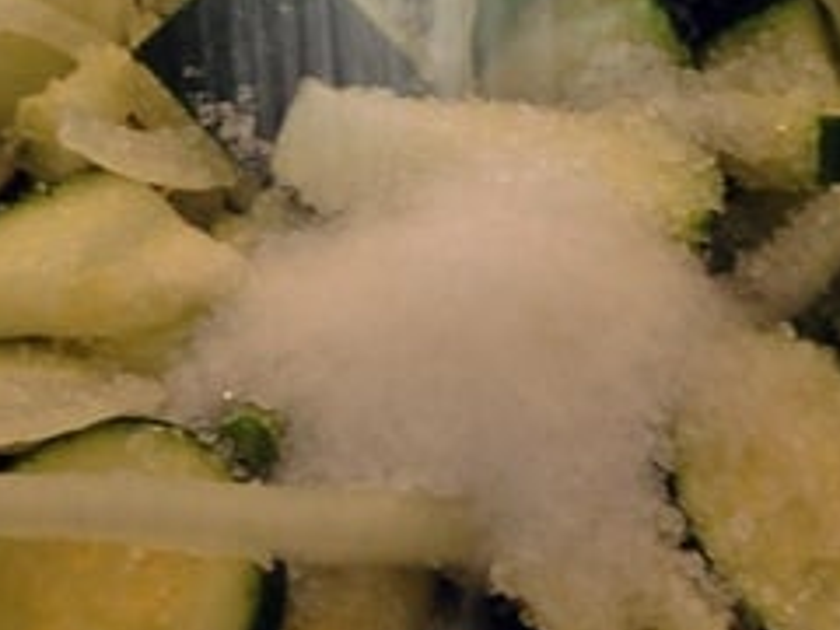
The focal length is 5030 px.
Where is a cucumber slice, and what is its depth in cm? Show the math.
Pixel: (481, 141)
Edges: (278, 138), (715, 169)
Span in the image = √((715 - 278)² + (169 - 138)²) = 438 px
Actual span ≈ 4.2 cm
Distance from the camera = focal length · actual span / span in the image = 5030 · 4.2 / 438 = 48.2 cm
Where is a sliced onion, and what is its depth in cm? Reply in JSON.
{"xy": [103, 516], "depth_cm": 43.8}
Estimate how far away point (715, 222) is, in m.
0.478
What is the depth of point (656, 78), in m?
0.492
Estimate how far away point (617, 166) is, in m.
0.473
